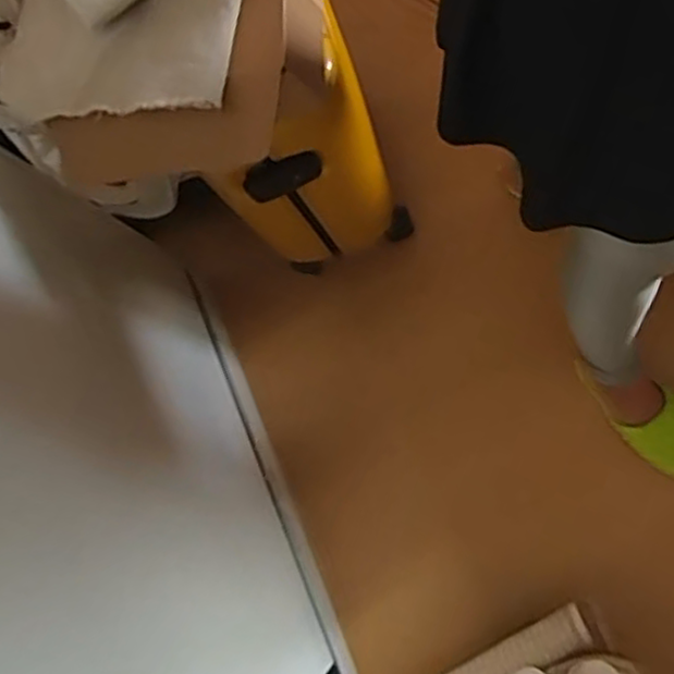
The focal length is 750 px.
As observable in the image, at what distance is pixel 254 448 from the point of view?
1210 mm

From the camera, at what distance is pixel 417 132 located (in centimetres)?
119.1

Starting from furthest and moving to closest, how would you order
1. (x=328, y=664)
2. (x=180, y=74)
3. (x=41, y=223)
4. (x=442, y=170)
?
(x=442, y=170)
(x=328, y=664)
(x=41, y=223)
(x=180, y=74)

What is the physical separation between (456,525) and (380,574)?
133mm

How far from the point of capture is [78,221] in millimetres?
980

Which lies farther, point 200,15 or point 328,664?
point 328,664

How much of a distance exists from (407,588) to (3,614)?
26.73 inches

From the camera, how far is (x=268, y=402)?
1232mm

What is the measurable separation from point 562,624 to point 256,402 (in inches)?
20.68

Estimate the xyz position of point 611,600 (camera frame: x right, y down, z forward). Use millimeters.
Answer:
(400, 363, 1143)

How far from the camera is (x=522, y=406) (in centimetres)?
127.8

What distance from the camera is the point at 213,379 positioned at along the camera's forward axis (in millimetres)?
1192

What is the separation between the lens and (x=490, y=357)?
128.8cm

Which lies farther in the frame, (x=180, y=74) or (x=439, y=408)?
(x=439, y=408)

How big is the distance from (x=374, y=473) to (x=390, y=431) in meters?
0.066

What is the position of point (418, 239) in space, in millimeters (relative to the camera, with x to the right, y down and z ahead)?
(141, -171, 1262)

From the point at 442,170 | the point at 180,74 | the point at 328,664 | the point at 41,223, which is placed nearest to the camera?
the point at 180,74

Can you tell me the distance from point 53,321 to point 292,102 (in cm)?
33.7

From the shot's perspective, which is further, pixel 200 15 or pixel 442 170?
pixel 442 170

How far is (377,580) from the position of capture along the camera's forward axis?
1228 millimetres

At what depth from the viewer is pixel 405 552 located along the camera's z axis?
4.067 feet

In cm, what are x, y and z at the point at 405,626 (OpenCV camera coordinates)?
(11.1, 40.0, 120.6)

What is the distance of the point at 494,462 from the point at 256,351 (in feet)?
1.380
